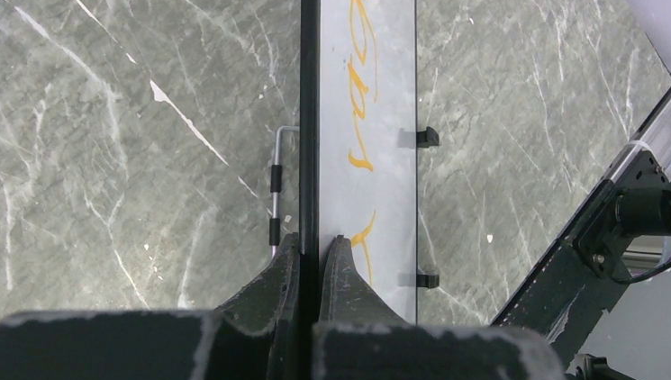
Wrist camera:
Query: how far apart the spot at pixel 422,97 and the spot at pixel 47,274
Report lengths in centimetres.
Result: Around 40 cm.
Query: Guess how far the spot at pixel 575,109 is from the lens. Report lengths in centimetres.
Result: That's 52 cm.
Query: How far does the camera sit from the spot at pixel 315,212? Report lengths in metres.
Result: Looks like 0.13 m.
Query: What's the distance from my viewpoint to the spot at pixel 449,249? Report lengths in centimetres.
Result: Roughly 44 cm.
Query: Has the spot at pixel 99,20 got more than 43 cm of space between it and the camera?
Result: No.
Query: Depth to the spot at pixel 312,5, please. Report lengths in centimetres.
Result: I'd estimate 13 cm.
